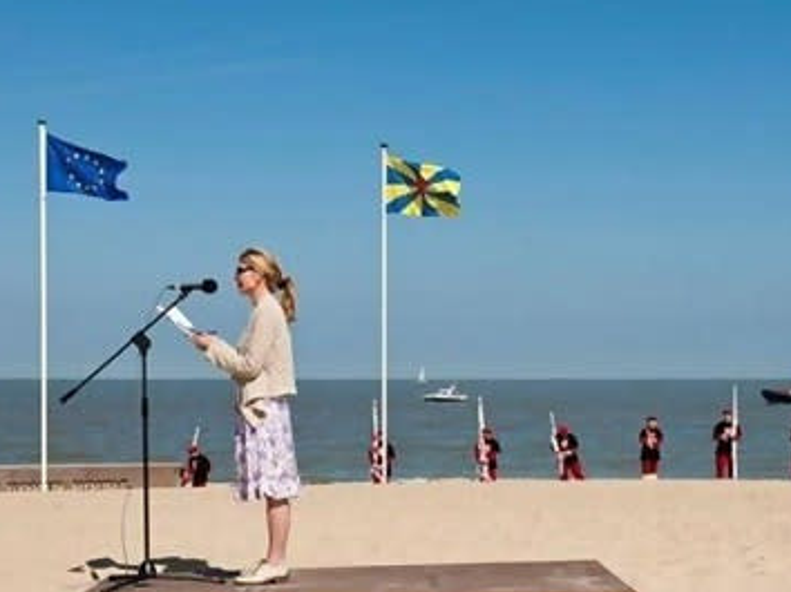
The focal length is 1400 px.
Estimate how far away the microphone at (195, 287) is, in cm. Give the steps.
Opposite edges: (172, 286), (218, 286)
True size across the view: about 25.4 cm
Size in pixels = 218 - 172 = 46 px
Depth = focal length * true size / size in pixels = 1400 * 25.4 / 46 = 773.0 cm
